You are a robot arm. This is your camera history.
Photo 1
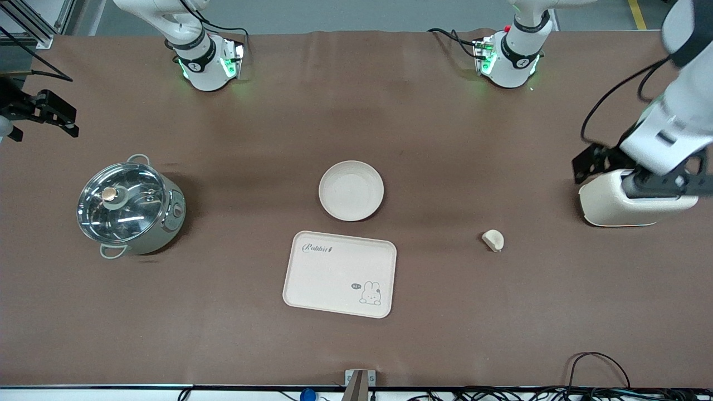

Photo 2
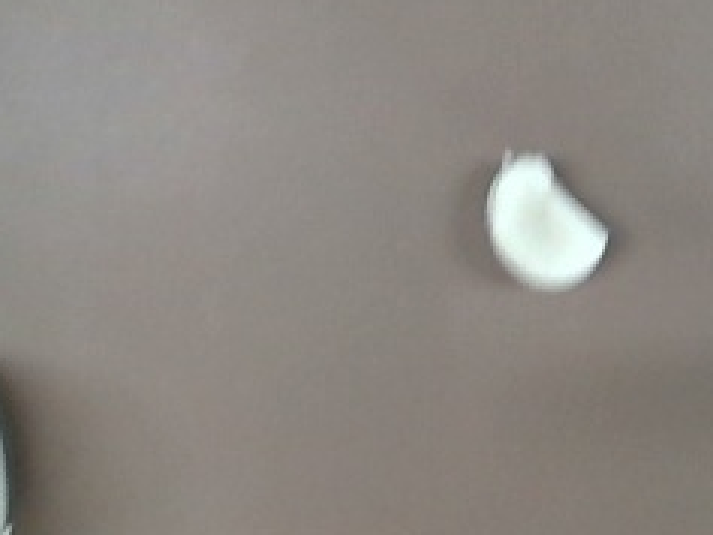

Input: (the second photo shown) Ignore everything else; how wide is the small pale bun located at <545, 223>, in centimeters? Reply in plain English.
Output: My estimate is 4.8 cm.
